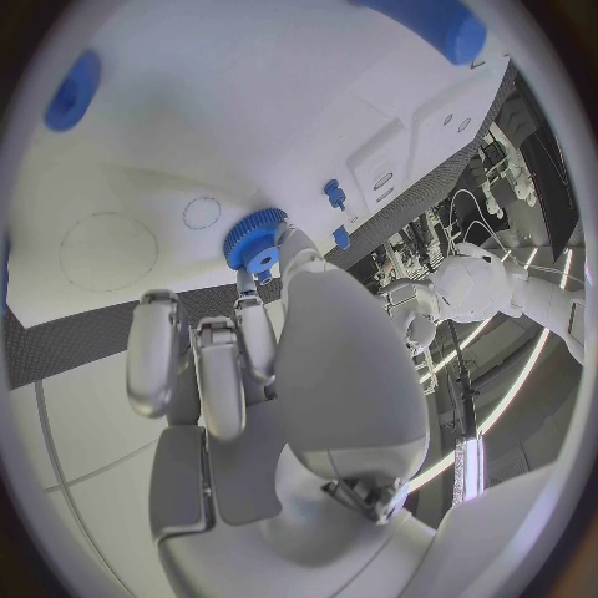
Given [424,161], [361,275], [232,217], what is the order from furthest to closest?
[361,275] → [424,161] → [232,217]

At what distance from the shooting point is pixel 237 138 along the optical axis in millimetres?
62

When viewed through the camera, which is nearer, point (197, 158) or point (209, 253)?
point (197, 158)

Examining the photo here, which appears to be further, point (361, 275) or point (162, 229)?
point (361, 275)

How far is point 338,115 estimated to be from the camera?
72mm

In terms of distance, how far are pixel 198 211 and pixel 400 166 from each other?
0.189 m

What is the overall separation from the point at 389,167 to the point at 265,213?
12.5 cm

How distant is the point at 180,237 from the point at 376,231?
40.5 centimetres

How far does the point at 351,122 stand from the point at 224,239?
0.113 m

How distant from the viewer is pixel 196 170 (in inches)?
2.49

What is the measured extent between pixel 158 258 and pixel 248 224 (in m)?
0.067

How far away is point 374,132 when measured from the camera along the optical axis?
3.59 inches

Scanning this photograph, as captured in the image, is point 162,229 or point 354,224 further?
point 354,224

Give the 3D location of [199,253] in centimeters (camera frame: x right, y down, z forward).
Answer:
(-7.3, -2.9, 12.0)

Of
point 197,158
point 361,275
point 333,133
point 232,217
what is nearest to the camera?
point 197,158

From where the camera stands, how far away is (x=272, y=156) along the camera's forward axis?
0.081m

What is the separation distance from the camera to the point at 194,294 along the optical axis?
18.3 cm

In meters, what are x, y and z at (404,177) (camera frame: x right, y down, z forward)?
(0.137, -0.121, 0.162)

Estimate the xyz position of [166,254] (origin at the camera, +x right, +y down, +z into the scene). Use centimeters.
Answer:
(-8.7, -2.5, 9.6)

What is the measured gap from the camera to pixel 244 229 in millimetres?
116

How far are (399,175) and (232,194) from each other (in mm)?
180

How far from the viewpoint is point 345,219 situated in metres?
0.217

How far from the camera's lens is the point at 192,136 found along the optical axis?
0.160 ft
